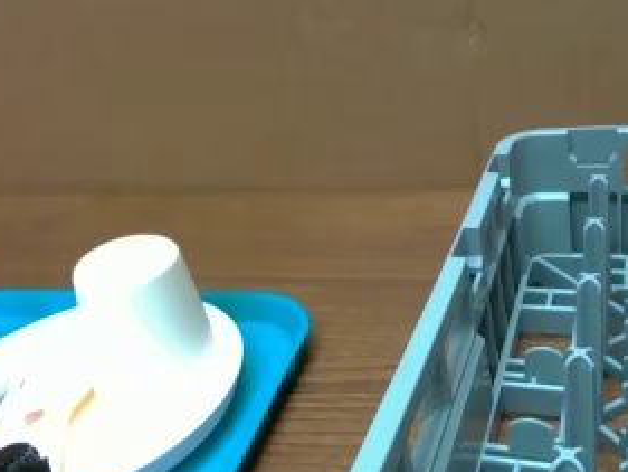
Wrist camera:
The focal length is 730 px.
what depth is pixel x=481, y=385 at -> It's 12.9 in away.
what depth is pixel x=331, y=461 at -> It's 14.3 in away.
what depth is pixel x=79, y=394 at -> It's 16.5 in away.
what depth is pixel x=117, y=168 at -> It's 30.2 in away.
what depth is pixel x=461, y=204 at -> It's 23.8 in away.
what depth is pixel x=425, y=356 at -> It's 10.0 in away.
